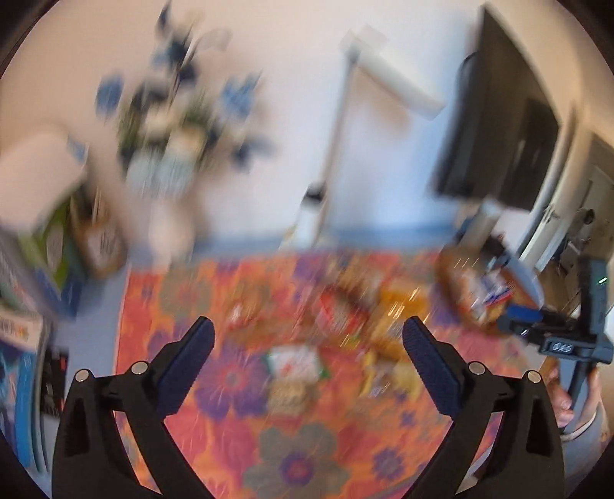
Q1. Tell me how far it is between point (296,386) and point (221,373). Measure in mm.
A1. Roughly 100 millimetres.

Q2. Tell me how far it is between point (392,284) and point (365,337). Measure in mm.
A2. Roughly 123 millimetres.

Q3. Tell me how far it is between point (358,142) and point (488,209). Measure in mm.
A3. Roughly 397 millimetres.

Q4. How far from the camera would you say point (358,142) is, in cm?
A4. Roughly 44.3 centimetres.

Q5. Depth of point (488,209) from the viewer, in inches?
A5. Roughly 19.2 inches.

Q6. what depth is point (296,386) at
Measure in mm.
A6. Roughly 274 millimetres.

